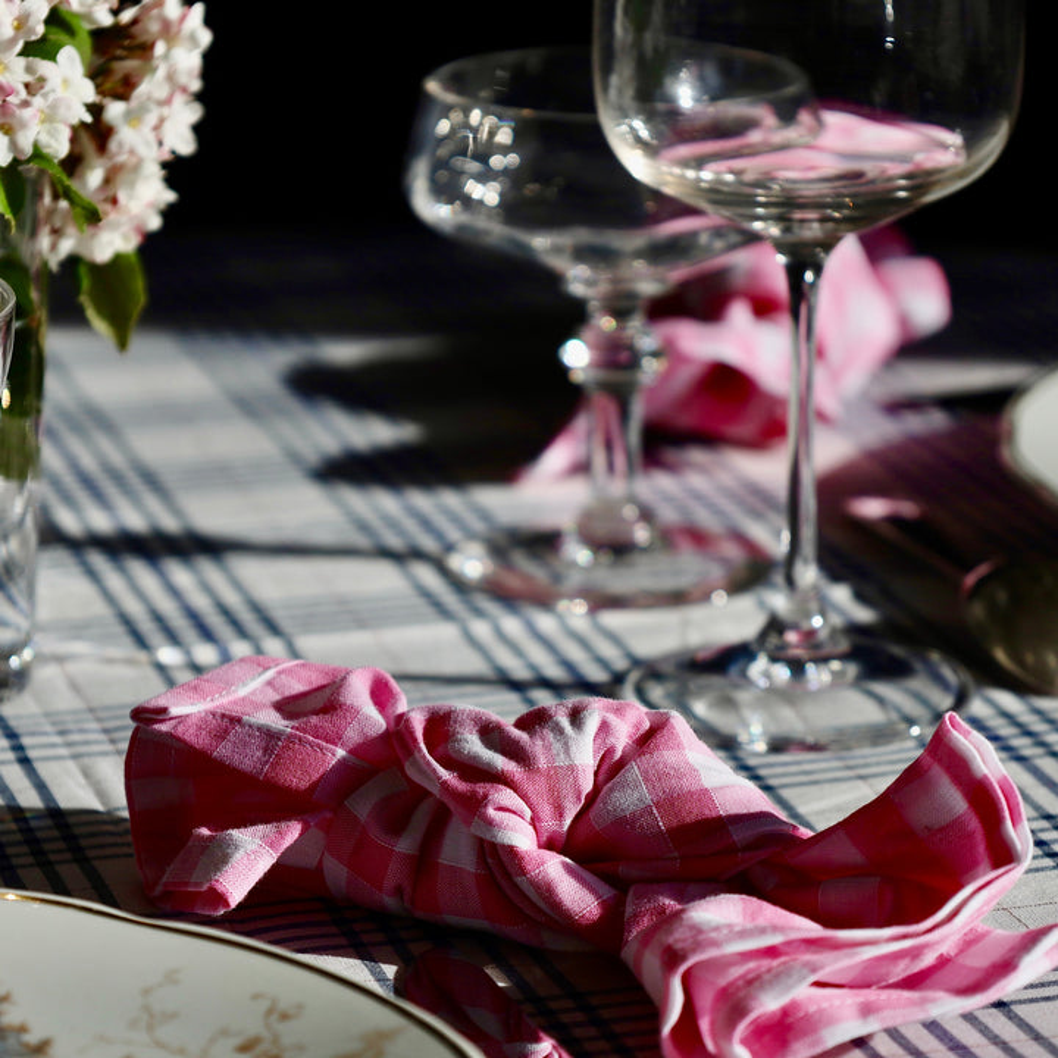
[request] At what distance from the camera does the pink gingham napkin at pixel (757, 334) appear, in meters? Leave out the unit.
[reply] 0.759
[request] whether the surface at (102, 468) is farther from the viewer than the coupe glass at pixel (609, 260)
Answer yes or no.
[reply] Yes.
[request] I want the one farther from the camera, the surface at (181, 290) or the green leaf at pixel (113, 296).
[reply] surface at (181, 290)
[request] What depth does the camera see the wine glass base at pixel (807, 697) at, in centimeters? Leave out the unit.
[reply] 59.3
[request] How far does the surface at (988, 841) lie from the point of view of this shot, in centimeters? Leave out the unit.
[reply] 47.4
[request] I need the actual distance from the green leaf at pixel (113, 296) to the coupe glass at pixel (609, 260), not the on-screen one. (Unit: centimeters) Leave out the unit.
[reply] 13.2
